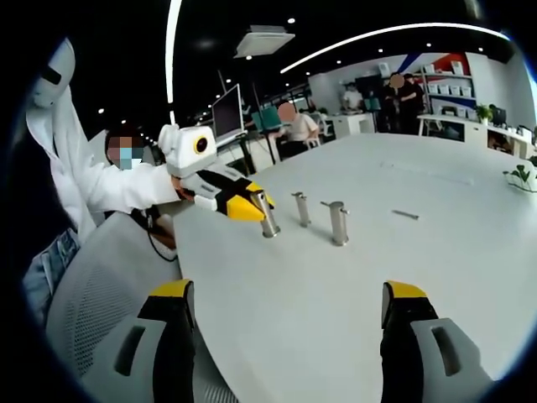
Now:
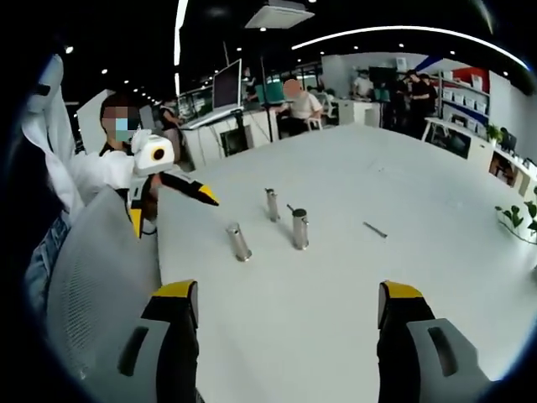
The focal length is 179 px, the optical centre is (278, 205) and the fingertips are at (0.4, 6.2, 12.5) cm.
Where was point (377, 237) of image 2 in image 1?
[409, 220]
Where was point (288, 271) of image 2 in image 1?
[334, 266]
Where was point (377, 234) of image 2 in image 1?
[409, 217]
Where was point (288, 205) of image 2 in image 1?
[321, 202]
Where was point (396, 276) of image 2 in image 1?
[437, 255]
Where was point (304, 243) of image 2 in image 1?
[344, 238]
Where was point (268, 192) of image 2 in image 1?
[296, 196]
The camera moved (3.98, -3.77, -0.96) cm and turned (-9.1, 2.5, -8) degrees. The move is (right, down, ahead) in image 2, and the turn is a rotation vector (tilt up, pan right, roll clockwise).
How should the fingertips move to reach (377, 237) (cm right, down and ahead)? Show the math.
Same point in image 1: (409, 220)
Lens distortion: too large to triangulate
Depth ≈ 26.1 cm
Right of the camera ≈ 16.5 cm
Down from the camera ≈ 5.2 cm
Offset = (right, down, depth) - fingertips = (16.5, 5.2, 26.1) - (0.4, 6.2, 12.5) = (16.1, -1.0, 13.6) cm
Would the fingertips close on that exact spot? no
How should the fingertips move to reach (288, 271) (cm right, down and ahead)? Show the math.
Same point in image 1: (334, 266)
Lens distortion: too large to triangulate
Depth ≈ 23.8 cm
Right of the camera ≈ 1.4 cm
Down from the camera ≈ 9.2 cm
Offset = (right, down, depth) - fingertips = (1.4, 9.2, 23.8) - (0.4, 6.2, 12.5) = (1.0, 3.0, 11.3) cm
Would the fingertips close on that exact spot? no
